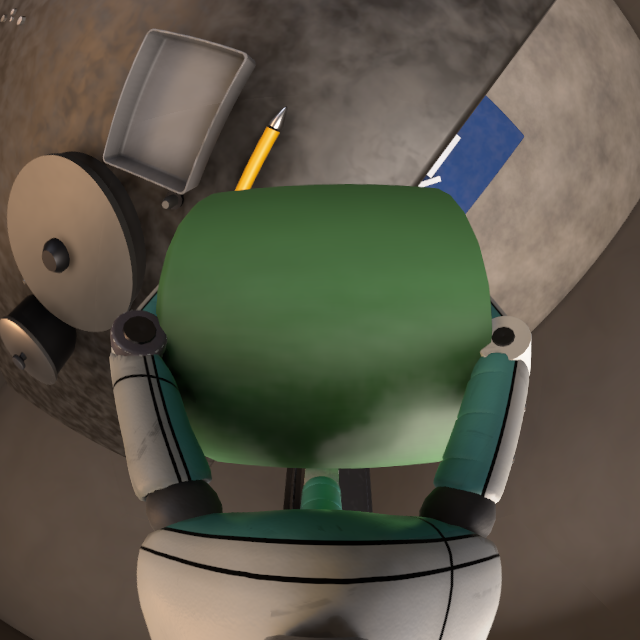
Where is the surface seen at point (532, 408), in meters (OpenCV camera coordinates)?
(1.237, 0.515, 1.293)

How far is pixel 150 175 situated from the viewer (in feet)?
0.869

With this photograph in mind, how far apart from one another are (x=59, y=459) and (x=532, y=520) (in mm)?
3167

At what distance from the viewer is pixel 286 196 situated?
0.079m

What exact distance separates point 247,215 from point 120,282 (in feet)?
1.218

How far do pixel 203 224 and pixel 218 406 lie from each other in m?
0.050

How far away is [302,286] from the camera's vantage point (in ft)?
0.210

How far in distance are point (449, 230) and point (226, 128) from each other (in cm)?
30.8

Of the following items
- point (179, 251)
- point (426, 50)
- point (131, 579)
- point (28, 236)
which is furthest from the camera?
point (131, 579)

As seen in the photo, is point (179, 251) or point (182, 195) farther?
point (182, 195)

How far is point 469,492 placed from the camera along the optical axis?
4.1 centimetres

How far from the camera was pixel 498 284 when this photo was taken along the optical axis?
4.316 feet

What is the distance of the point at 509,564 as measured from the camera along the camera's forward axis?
878 mm

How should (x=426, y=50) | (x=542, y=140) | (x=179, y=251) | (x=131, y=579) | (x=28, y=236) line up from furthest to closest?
1. (x=131, y=579)
2. (x=542, y=140)
3. (x=28, y=236)
4. (x=426, y=50)
5. (x=179, y=251)

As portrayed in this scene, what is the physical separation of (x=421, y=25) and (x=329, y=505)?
1.348ft

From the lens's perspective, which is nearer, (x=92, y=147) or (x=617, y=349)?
(x=92, y=147)

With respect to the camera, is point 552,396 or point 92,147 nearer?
point 92,147

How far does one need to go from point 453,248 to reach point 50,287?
571 millimetres

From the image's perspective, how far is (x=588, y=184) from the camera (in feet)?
2.957

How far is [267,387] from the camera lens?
6.5cm

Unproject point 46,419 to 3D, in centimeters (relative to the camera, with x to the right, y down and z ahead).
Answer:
(-226.2, 82.3, 149.2)

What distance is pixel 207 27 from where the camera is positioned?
18.0 centimetres

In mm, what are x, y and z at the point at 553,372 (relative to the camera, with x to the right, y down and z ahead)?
(1351, 304, 1253)
